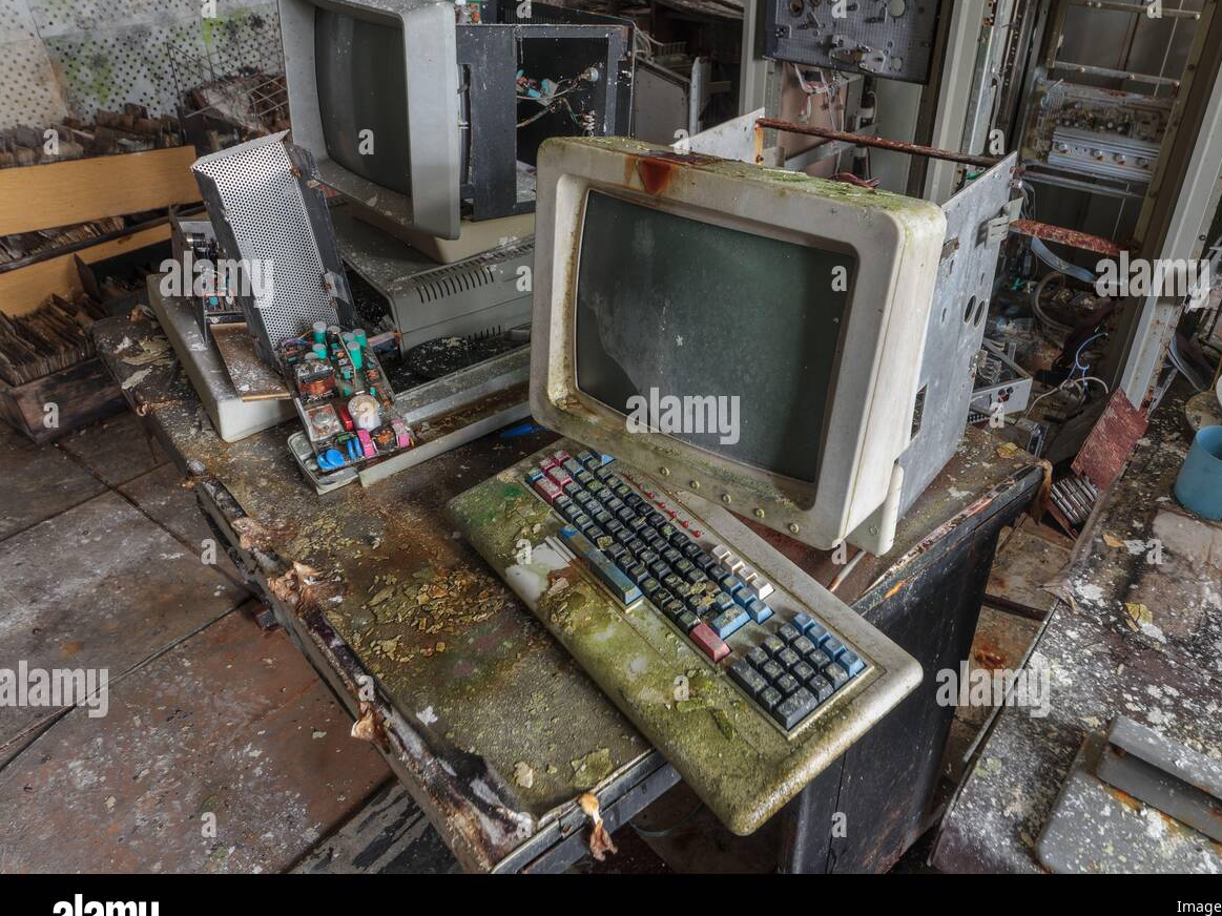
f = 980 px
Input: Which has more distance from the camera: the colorful electronic component seen at <342, 396> or the dark gray crt monitor seen at <376, 96>?
Output: The dark gray crt monitor.
Input: Figure out whether the surface at <82, 720> or the computer keyboard seen at <686, 626> is nearer the camera.
Output: The computer keyboard seen at <686, 626>.
Input: Using depth, how far is the surface at <82, 720> from the dark gray crt monitor seen at <376, 96>? Round it.
Output: 1.12 m.
Input: is the surface at <510, 415> more distant from the lens than the beige crt monitor seen at <732, 327>
Reply YES or NO.
Output: YES.
Input: Which one is less deep in the scene, the surface at <547, 285> or the surface at <440, 414>?
Output: The surface at <547, 285>.
